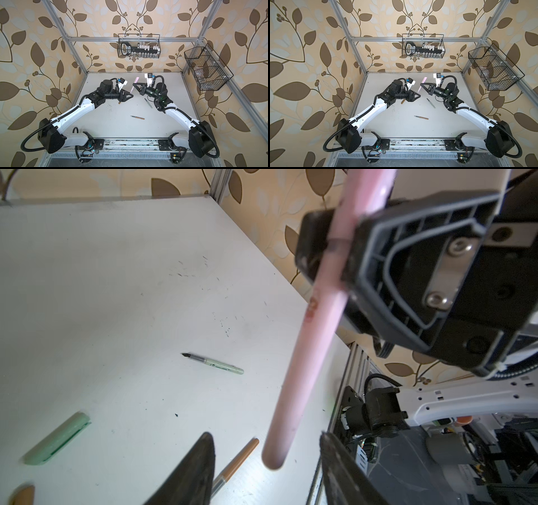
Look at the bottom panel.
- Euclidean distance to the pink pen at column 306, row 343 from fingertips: 0.059 m
